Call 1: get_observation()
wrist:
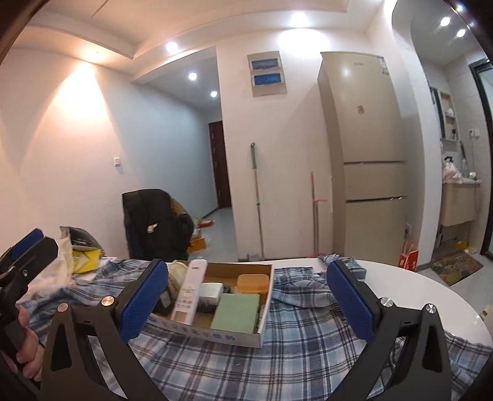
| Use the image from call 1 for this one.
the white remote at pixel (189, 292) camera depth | 30 centimetres |
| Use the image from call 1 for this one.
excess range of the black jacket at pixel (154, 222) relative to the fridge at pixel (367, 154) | 44 centimetres |
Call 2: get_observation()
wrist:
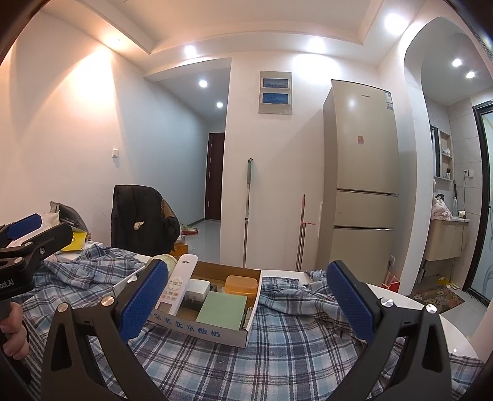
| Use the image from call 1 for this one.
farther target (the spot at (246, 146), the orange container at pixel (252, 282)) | the spot at (246, 146) |
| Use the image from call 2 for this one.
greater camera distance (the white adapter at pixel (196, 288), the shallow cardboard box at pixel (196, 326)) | the white adapter |
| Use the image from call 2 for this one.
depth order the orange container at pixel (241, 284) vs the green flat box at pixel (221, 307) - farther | the orange container |
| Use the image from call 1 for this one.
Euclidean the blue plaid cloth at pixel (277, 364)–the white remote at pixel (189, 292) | 19 centimetres |
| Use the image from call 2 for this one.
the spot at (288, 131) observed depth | 163 centimetres |
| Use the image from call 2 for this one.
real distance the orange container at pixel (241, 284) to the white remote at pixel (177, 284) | 11 centimetres |
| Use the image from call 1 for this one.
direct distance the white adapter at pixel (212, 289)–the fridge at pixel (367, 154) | 120 centimetres |
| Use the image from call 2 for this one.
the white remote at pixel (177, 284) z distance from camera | 29 centimetres |
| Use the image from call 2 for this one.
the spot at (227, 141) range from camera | 174 centimetres |
